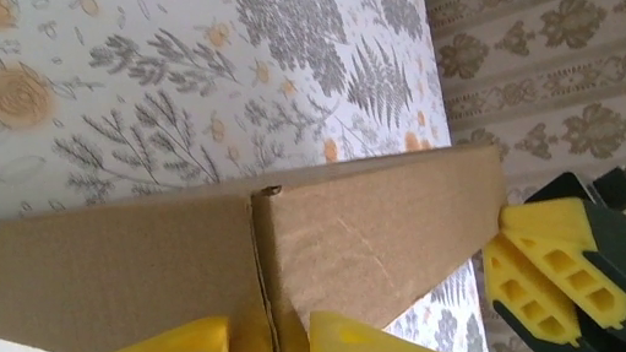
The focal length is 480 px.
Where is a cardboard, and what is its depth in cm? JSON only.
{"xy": [349, 238], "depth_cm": 11.2}
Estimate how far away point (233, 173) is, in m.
0.297
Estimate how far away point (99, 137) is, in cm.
22.9
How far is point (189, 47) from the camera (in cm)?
28.8
